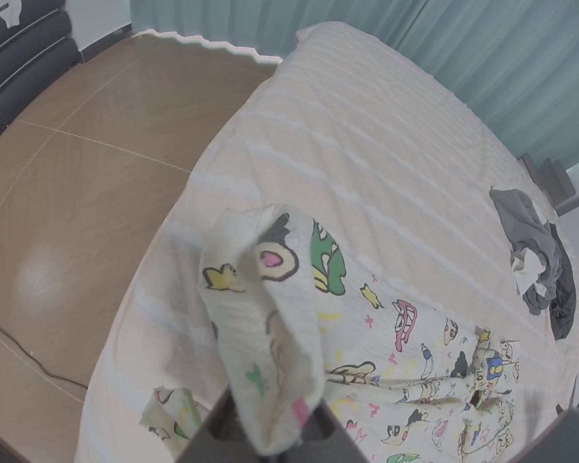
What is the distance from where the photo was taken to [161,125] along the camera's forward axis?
75.9 centimetres

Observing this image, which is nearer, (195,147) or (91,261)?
(91,261)

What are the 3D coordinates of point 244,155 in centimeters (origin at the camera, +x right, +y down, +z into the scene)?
(-5.6, -9.6, 26.2)

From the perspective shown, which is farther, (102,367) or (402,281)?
(402,281)

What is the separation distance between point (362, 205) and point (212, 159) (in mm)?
204

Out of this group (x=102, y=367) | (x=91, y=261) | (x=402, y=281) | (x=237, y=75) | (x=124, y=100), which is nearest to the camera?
(x=102, y=367)

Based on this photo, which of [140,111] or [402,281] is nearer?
[402,281]

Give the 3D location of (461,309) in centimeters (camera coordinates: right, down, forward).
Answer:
(27.4, 11.8, 28.1)

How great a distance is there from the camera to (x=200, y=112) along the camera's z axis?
2.776 ft

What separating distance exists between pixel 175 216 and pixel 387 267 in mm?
255

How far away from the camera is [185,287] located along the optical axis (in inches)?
7.10

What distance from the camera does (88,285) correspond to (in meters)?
0.477

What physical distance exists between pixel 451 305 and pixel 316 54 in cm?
62.6

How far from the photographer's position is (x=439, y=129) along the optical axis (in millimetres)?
511

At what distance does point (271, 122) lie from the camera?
11.95 inches

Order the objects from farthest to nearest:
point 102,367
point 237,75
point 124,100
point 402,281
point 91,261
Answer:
point 237,75 → point 124,100 → point 91,261 → point 402,281 → point 102,367

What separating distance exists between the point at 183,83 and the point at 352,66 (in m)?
0.853

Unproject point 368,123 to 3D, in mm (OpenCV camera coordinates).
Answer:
(152, -206, 384)

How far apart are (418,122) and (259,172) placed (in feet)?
1.545

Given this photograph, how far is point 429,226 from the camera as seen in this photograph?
1.055 feet

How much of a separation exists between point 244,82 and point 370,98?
0.879 metres

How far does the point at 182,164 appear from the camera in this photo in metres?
0.723

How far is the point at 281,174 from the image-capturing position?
265 millimetres
